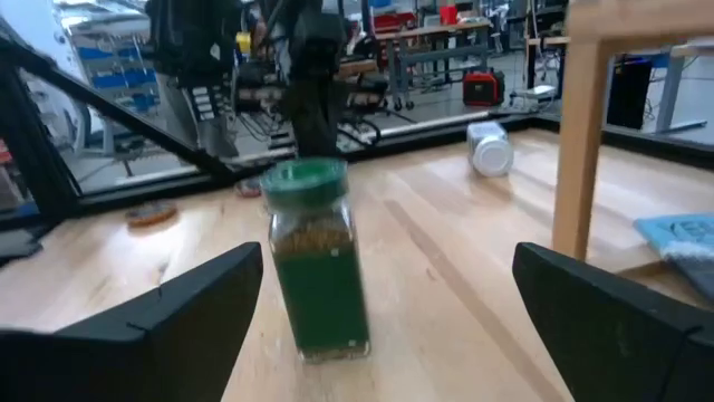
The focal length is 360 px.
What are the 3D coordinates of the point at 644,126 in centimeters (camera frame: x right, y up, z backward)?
(214.0, 53.3, -265.9)

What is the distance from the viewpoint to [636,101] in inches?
99.59

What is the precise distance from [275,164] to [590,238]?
0.40m

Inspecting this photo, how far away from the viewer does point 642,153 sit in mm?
430

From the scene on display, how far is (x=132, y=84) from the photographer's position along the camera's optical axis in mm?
4055

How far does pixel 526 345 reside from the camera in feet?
0.65

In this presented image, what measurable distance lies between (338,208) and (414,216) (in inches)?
7.83

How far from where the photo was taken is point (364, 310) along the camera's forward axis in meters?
0.20

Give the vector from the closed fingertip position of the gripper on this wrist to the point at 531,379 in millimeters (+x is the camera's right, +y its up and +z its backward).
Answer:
(76, -70, -68)

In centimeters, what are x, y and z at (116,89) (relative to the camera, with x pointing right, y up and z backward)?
(-265.3, 121.6, -401.9)

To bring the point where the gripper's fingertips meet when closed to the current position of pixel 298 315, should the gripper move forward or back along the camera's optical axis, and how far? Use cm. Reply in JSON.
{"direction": "forward", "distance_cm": 8.2}

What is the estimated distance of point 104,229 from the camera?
17.57 inches

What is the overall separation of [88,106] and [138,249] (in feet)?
0.71

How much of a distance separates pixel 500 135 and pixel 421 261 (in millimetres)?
222

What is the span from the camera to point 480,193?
0.39 metres

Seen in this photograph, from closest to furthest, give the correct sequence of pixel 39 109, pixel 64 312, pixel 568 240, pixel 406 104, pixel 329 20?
pixel 568 240, pixel 64 312, pixel 329 20, pixel 39 109, pixel 406 104

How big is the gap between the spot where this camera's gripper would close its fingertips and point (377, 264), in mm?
185

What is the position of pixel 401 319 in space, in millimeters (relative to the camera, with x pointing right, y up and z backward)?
(29, -76, -229)

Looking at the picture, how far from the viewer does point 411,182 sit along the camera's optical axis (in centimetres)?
44.7

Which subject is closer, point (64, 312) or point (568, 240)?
point (568, 240)

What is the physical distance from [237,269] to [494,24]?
5232 millimetres

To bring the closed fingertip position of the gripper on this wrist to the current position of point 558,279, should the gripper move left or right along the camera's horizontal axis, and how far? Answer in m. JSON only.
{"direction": "right", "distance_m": 0.038}

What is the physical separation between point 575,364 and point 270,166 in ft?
1.61

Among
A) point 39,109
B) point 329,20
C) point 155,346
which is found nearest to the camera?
point 155,346

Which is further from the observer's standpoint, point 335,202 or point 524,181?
point 524,181

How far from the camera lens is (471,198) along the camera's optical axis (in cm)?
38.2

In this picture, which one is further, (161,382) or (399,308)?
(399,308)
